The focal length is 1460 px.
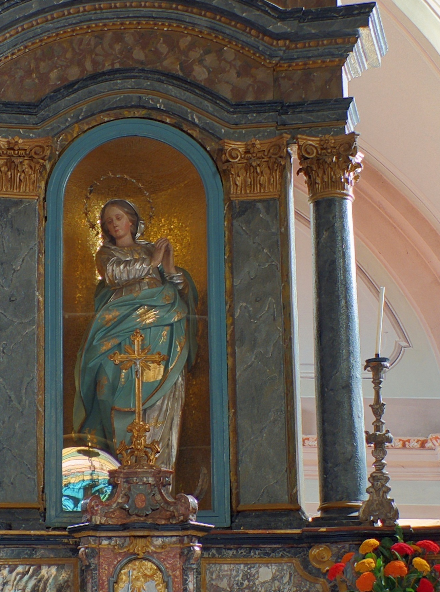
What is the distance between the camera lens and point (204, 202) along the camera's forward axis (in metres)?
8.59

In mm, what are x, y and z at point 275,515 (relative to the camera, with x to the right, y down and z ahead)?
(291, 1154, 7679)

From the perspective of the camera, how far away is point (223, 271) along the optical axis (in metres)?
8.26

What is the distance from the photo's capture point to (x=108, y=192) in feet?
28.8

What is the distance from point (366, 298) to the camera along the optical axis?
16.2 m

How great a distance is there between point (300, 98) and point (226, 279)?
1135mm

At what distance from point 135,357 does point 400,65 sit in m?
7.04

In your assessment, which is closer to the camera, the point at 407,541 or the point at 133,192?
the point at 407,541

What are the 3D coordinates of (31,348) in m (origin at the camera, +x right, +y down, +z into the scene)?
(-1.03, 0.29, 7.94)

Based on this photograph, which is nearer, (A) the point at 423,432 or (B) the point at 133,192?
(B) the point at 133,192

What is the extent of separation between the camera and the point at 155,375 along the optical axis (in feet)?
26.7

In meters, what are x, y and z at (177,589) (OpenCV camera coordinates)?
(-0.20, 1.38, 6.82)

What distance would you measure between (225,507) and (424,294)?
865 cm

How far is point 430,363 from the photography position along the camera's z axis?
16005 mm

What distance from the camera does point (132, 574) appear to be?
22.4 feet

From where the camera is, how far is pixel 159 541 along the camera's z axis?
22.6 ft

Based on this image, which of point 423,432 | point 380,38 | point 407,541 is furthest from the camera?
point 423,432

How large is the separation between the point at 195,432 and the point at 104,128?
5.92 ft

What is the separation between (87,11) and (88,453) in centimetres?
250

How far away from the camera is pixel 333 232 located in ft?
27.2

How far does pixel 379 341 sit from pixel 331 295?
0.78 meters

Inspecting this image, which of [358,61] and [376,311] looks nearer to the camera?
[358,61]

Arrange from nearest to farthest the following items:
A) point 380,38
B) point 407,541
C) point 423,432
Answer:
point 407,541 < point 380,38 < point 423,432
